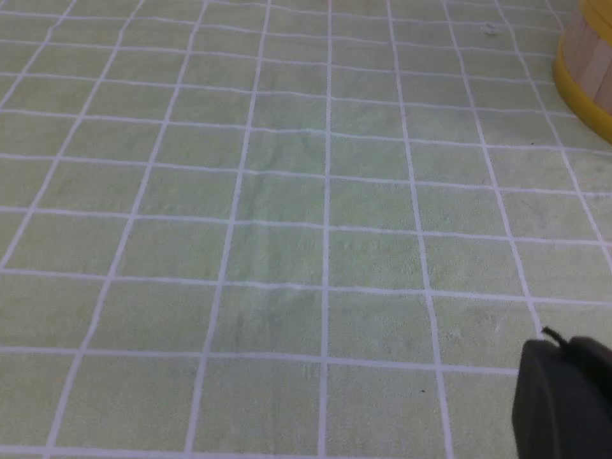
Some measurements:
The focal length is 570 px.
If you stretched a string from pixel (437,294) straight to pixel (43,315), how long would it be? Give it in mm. 166 mm
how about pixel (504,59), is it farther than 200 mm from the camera yep
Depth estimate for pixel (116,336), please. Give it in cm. 23.2 cm
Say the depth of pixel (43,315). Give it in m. 0.236 m
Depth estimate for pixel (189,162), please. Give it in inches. 12.2 in
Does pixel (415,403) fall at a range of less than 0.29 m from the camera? yep
